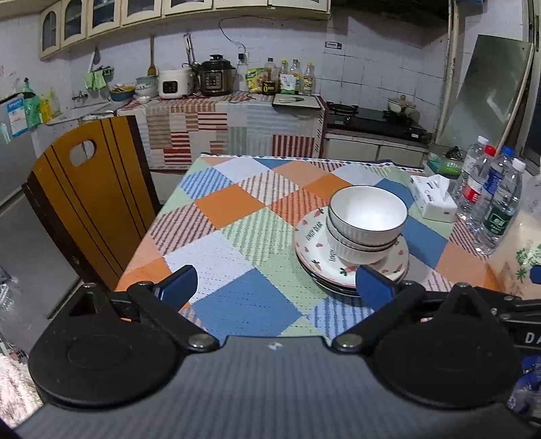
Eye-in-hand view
The picture puts the kitchen counter at <236, 125> at a depth of 141 centimeters.
Measured in 3D, the distance from the kitchen counter at <236, 125> to the spot at <360, 52> is 104 centimeters.
The distance between the lens and the patchwork tablecloth at <236, 236> is 47 centimeters.
The range from the camera to the wooden chair at <88, 199> is 50 centimeters.
Looking through the camera, the spot at <266, 82> is about 153 centimeters away.
